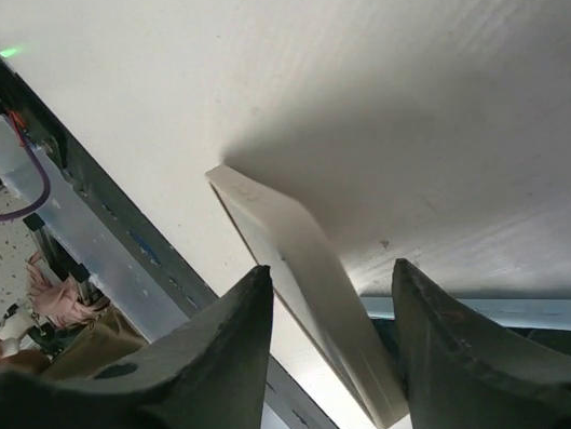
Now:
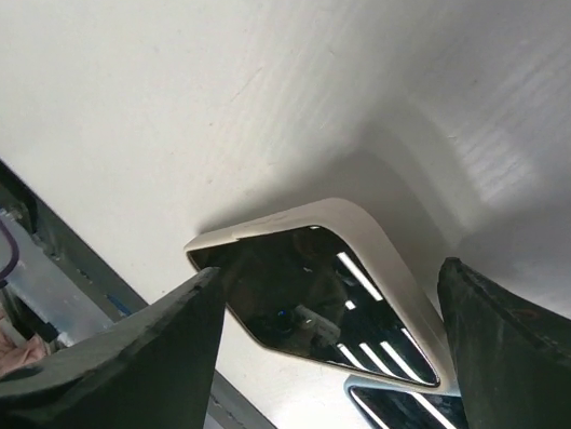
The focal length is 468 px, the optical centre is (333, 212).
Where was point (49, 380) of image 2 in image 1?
on the gripper
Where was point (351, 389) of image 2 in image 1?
hidden
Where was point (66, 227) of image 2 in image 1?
[93, 162]
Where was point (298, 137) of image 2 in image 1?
[299, 44]
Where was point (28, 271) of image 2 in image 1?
[62, 211]
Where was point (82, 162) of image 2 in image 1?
[105, 89]
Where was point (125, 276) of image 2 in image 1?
[146, 210]
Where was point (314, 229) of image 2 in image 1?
moved
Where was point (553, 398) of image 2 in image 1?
on the gripper
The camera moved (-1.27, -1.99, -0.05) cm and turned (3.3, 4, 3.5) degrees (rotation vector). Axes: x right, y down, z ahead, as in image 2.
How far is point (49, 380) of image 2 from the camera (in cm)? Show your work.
Match in image 1: it moves with the camera, so can't triangulate
Depth by eye ≈ 6.5 cm
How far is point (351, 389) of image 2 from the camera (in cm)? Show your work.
Match in image 1: hidden, so can't triangulate
Depth by eye ≈ 23.4 cm
